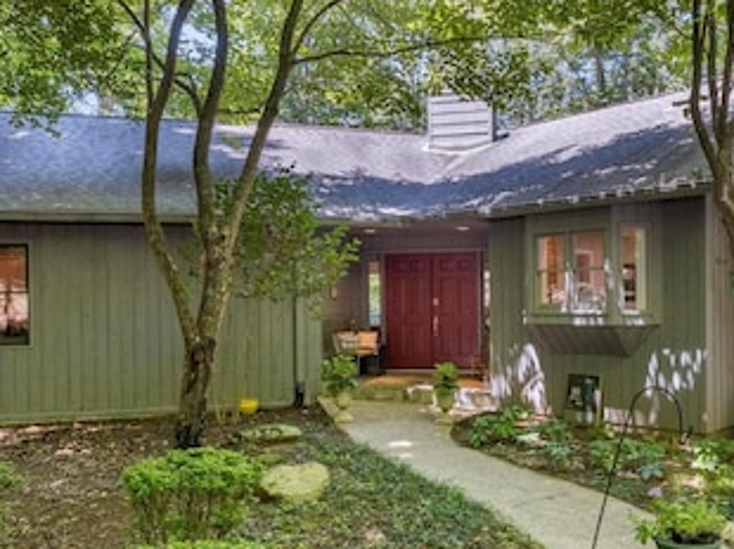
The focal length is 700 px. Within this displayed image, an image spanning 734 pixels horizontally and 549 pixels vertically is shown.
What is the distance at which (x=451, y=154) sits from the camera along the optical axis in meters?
12.5

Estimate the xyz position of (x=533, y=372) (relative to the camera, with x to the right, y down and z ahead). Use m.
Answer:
(2.17, 1.27, 8.74)

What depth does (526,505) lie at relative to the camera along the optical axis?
5.24 meters

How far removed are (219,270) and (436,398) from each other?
12.7ft

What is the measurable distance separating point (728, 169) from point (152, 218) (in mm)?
4609

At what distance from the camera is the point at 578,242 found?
7.89m

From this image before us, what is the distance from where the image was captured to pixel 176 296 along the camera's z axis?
19.7 feet

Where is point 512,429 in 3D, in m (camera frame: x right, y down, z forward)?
(1.60, 1.68, 7.36)

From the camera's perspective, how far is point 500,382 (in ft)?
30.2

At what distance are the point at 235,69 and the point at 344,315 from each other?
4.19m

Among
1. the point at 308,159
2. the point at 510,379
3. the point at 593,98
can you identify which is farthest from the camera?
the point at 593,98

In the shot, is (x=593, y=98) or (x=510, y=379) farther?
(x=593, y=98)

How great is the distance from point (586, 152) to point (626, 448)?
4393mm

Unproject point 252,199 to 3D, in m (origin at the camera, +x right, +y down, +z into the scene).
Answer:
(-1.16, -0.77, 7.57)

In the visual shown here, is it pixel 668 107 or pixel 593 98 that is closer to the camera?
pixel 668 107

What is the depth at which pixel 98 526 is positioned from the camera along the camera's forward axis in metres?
4.78

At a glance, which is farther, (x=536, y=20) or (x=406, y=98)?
(x=406, y=98)

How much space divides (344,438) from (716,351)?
4087 mm

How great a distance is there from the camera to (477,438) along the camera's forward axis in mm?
7289

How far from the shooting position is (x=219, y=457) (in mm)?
3900

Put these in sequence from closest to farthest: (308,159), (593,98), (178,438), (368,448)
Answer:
(178,438) → (368,448) → (308,159) → (593,98)

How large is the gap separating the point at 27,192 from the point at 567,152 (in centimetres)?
689

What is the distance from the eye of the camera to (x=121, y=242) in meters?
9.06
